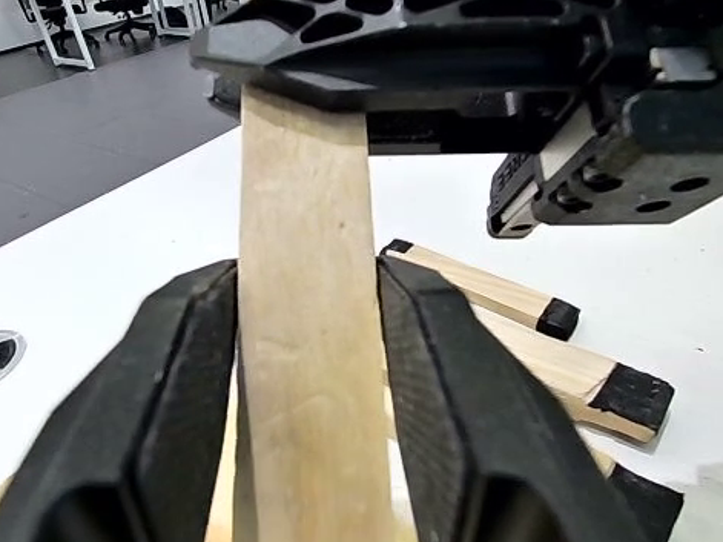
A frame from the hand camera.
point-to-point distance the surface at x=611, y=126–the leg at pixel x=307, y=337:
2.8 inches.
farther object (the surface at x=336, y=386 | the surface at x=630, y=461):
The surface at x=630, y=461.
the surface at x=94, y=235 depth from viewpoint:
16.8 inches.
the leg at pixel x=307, y=337 distance to camera:
3.5 inches.
the surface at x=237, y=286 depth:
3.6 inches.
